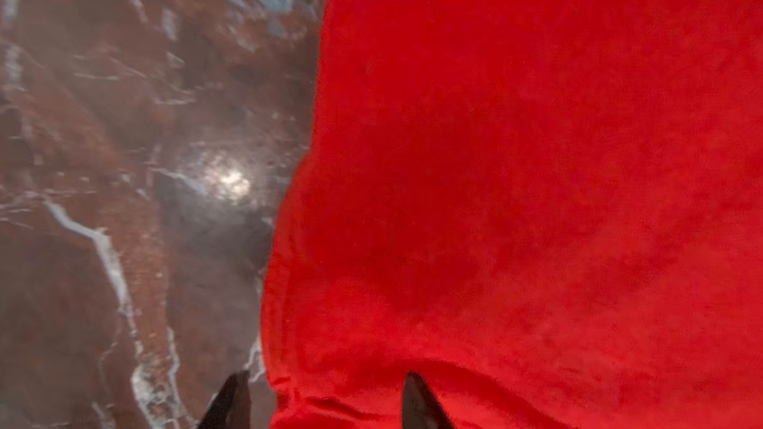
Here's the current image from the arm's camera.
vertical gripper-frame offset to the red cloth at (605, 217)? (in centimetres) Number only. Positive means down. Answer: -3.1
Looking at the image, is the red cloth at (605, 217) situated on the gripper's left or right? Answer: right
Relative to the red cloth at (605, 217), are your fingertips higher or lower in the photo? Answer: lower
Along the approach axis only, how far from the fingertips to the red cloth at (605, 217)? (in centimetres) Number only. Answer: 2.2
